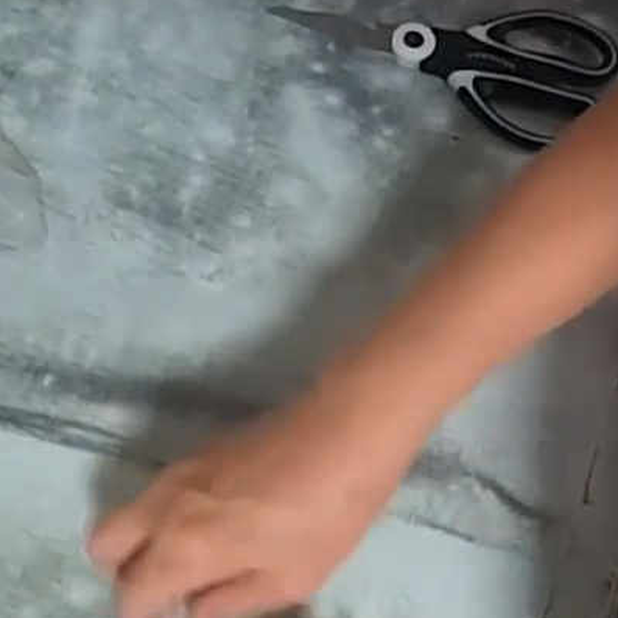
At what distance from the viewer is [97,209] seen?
0.465m

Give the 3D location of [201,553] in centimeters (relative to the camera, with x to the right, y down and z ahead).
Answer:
(-3.8, 8.8, 32.6)

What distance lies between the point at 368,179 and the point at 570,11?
0.160 m

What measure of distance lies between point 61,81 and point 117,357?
16.7cm

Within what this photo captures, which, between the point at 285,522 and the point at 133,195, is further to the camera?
the point at 133,195

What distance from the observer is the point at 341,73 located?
49.3 centimetres

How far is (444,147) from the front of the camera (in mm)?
472

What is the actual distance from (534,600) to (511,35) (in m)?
0.299

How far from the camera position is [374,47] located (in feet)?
1.627

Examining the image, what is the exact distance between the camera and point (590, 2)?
0.502 m

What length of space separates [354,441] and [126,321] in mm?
158

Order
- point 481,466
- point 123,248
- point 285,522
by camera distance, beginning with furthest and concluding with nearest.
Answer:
1. point 123,248
2. point 481,466
3. point 285,522

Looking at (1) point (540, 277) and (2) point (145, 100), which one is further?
(2) point (145, 100)

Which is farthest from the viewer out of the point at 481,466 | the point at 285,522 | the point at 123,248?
the point at 123,248

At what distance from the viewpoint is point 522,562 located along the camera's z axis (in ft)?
1.302

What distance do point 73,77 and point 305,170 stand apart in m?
0.143

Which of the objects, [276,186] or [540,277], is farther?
[276,186]

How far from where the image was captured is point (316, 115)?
1.577 ft

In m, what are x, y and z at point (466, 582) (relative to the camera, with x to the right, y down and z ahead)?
(0.070, 0.121, 0.396)

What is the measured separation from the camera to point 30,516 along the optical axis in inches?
16.17

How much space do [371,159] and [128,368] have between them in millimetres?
166

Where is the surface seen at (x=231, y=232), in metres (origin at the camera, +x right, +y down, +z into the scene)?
(-0.040, -0.040, 0.460)

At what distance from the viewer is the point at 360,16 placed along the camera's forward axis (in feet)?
1.658
